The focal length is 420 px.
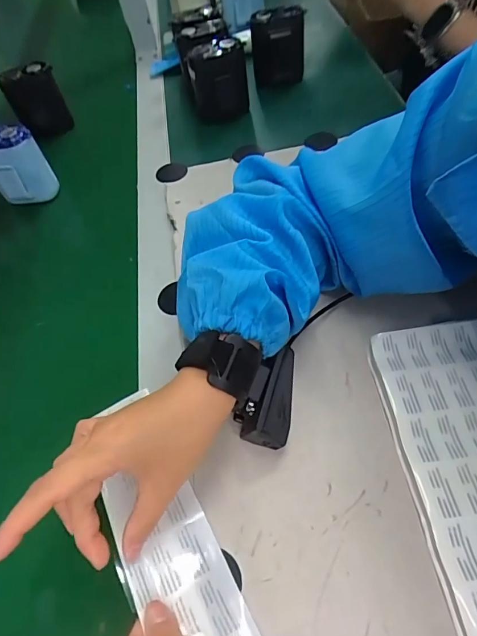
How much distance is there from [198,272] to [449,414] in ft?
0.645

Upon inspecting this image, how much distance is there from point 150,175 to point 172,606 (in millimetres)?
534

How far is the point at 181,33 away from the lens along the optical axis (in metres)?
0.556

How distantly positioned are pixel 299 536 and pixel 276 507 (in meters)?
0.021

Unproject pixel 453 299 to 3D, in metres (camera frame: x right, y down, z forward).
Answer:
(0.175, -0.015, 0.346)

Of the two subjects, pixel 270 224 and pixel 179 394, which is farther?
pixel 270 224

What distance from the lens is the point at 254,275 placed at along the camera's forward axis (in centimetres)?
26.1

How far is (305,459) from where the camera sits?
29.0 centimetres

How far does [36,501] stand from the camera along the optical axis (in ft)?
0.688

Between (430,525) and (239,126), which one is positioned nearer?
(430,525)

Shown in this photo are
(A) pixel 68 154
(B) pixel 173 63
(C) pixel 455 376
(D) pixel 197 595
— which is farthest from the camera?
(B) pixel 173 63

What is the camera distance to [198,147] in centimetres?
57.1

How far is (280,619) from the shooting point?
24.3 centimetres

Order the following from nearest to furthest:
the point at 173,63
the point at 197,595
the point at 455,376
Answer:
the point at 197,595 → the point at 455,376 → the point at 173,63

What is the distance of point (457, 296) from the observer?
34.6 centimetres

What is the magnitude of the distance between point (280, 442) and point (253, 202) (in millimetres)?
175

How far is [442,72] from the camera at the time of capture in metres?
0.258

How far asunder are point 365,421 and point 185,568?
0.152m

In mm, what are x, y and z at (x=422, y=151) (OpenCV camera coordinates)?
(114, -103, 260)

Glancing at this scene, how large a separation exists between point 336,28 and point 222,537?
94.7 centimetres

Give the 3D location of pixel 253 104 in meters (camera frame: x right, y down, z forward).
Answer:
(0.020, -0.289, 0.568)

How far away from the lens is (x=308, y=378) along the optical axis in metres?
0.320
